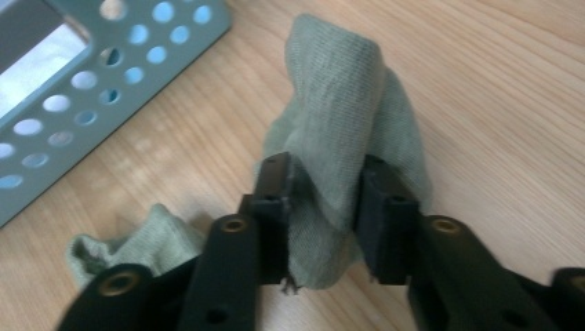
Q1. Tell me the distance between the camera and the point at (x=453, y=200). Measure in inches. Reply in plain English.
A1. Depth: 5.2 in.

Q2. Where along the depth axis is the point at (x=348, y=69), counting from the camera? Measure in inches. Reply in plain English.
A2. Around 3.1 in.

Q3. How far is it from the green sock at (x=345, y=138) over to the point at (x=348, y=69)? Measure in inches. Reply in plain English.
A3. ~0.7 in

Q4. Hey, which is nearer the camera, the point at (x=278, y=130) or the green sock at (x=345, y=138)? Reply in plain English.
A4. The green sock at (x=345, y=138) is in front.

